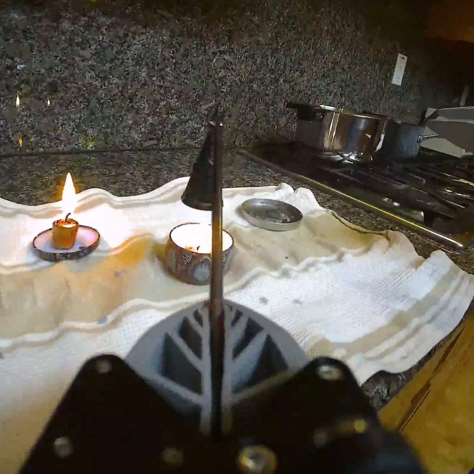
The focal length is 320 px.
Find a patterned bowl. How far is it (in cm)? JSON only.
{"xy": [193, 273], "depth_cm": 26.7}
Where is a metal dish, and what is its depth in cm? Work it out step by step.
Location: (267, 214)
Edge pixels: (240, 210), (301, 218)
Size in the image = sqrt((301 - 240)^2 + (218 - 210)^2) = 62 px
True size: about 8.3 cm
Distance = focal length * true size / size in the image = 320 * 8.3 / 62 = 42.8 cm
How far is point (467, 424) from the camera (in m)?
1.062
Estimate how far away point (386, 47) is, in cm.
102.7
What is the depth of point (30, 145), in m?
0.567
